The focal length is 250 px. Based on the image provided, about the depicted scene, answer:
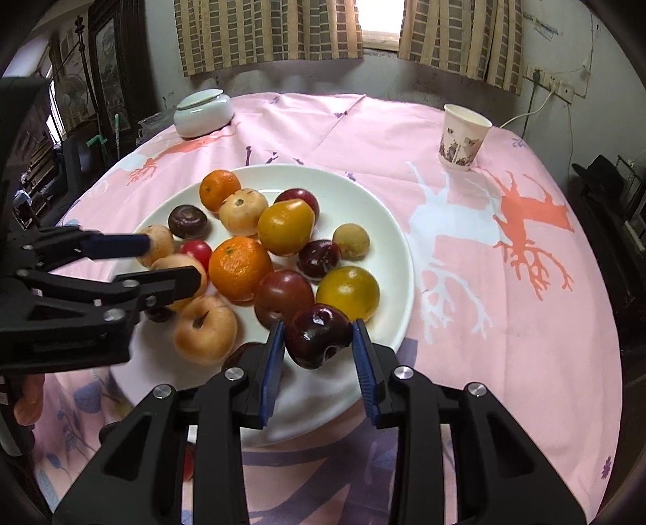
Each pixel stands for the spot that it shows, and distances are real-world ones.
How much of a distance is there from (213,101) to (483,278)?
0.552 meters

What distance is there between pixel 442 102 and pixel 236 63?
94.3 centimetres

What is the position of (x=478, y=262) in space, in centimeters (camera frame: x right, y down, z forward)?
(14.4, -0.2, 19.3)

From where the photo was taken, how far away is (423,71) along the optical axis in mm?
691

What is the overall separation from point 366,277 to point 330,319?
4.3cm

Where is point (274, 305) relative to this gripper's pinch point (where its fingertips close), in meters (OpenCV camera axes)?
(-0.028, -0.012, 0.014)

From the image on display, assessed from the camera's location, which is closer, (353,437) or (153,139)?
(353,437)

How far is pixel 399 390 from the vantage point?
0.232 feet

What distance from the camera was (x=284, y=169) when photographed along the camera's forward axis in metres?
0.248

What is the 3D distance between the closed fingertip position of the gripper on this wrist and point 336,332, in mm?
18

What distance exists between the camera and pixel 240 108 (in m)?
0.514

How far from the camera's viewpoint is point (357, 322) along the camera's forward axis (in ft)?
0.382

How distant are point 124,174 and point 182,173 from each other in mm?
197

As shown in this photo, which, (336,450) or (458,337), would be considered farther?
(458,337)

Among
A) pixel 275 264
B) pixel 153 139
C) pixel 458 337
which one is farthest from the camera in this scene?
pixel 153 139

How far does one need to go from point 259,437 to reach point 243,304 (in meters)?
0.101

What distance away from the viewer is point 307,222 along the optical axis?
0.558ft

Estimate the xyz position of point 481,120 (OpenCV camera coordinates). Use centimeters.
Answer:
(23.0, -20.5, 25.5)

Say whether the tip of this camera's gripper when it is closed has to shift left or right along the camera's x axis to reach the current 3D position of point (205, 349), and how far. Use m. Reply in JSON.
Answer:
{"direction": "left", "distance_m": 0.070}

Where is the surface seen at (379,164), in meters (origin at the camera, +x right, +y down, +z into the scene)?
(0.080, -0.133, 0.308)

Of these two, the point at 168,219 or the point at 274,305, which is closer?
the point at 274,305

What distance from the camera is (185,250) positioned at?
18.4 centimetres

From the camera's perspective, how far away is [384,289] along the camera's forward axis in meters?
0.166

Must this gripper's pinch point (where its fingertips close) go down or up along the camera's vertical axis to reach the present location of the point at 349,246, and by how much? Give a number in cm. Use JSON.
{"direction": "up", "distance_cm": 5.0}

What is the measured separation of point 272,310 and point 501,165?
406mm

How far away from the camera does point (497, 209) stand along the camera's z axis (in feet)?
0.771

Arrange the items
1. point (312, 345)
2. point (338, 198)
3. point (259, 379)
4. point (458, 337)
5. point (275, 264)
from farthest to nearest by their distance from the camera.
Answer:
point (338, 198) > point (275, 264) > point (458, 337) > point (312, 345) > point (259, 379)
